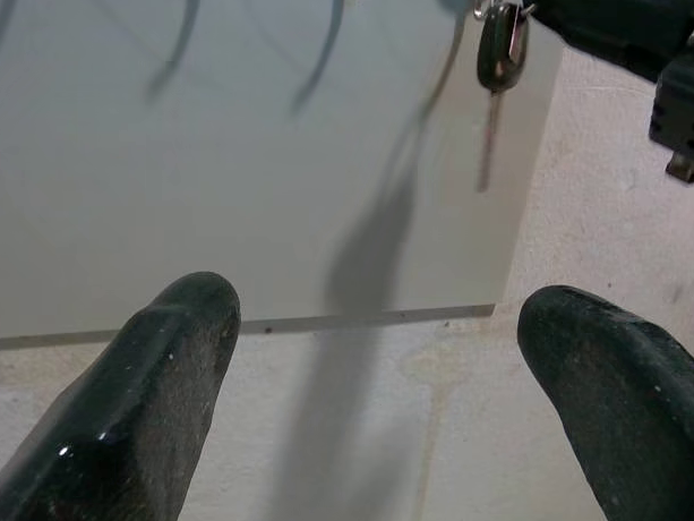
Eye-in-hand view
So how far away from us is the keys located at 498,57 in this picture? Tell me briefly.
Answer: Roughly 18.9 centimetres from the viewpoint.
Give me the difference in range between the spot at 337,241 and the spot at 196,168, the first being farther. Tell me briefly.
Answer: 3.5 centimetres behind.
Which is nearer to the camera, would you say: the spot at 591,253 or the spot at 188,334? Tell me briefly.
Answer: Going with the spot at 188,334.
The spot at 24,319 is how far from the camera? Tell me briefly.
Answer: It's about 21.5 centimetres away.
In three-dimensional space, how far apart are the keys located at 498,57 and the spot at 24,319? Tell me briefly.
Answer: ~24.3 centimetres
Estimate the camera's range to the spot at 333,43. Tell me briefly.
Answer: About 20.4 centimetres.
Between the spot at 188,334 and the spot at 591,253, what's the distance? Tell me briefly.
Answer: Straight line: 30.1 centimetres.
Less than 40 centimetres between the lens and the spot at 318,205? Reply YES or NO.
Answer: YES
